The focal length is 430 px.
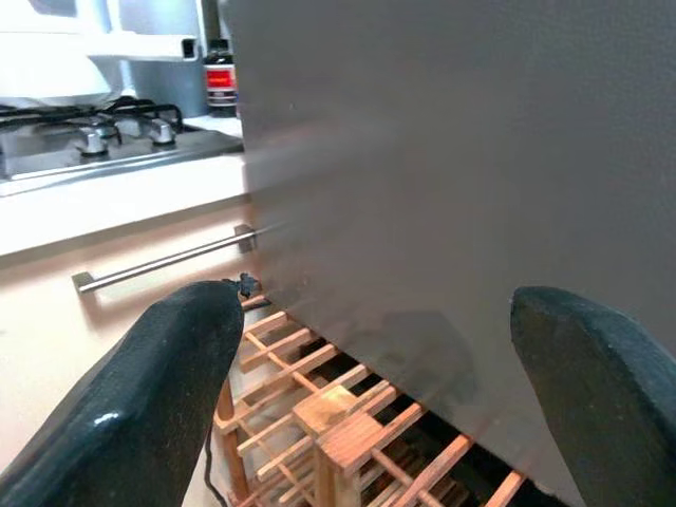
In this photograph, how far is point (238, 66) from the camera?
42.1cm

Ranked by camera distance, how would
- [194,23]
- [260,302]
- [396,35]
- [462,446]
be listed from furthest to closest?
[194,23]
[260,302]
[462,446]
[396,35]

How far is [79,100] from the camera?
63.2 centimetres

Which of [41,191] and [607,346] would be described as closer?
[607,346]

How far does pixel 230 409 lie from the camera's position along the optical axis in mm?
574

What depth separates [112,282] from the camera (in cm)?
42.8

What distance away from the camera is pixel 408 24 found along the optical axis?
0.26 meters

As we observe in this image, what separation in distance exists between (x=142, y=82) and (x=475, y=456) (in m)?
0.80

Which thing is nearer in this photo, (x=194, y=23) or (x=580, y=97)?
(x=580, y=97)

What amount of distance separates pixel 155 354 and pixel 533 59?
22.7cm

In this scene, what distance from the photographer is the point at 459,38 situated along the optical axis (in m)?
0.24

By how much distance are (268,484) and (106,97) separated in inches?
24.49

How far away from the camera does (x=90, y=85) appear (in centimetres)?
62.9

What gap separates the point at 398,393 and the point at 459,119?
25.3cm

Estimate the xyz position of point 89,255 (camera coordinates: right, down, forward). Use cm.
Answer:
(-24.8, 0.2, 41.8)

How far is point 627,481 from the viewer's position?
2.51 inches

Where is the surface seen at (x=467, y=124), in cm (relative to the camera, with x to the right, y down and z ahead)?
(7.4, -7.7, 25.5)

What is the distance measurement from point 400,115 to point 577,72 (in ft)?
0.37

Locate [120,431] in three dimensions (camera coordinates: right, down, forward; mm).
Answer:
(-29, 23, 55)

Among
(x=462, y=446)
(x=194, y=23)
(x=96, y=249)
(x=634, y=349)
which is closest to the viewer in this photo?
(x=634, y=349)

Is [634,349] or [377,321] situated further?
[377,321]

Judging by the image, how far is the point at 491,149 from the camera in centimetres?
24.8

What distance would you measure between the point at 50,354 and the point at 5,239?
132 millimetres
